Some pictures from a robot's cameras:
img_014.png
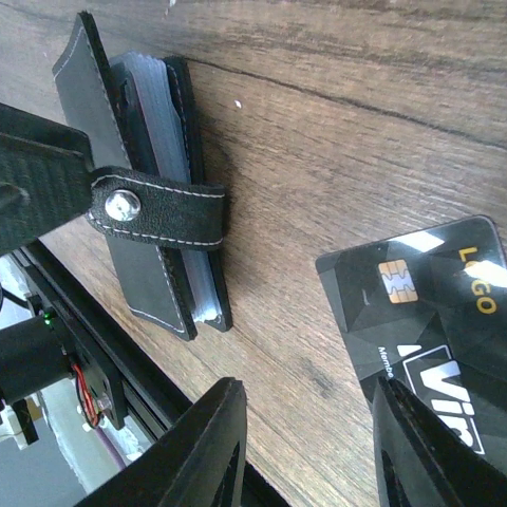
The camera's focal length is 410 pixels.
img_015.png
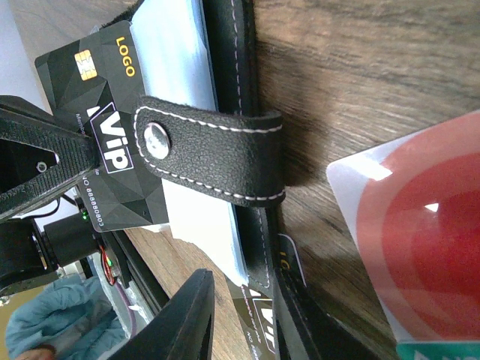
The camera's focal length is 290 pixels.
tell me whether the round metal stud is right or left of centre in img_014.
left
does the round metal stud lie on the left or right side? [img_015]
left
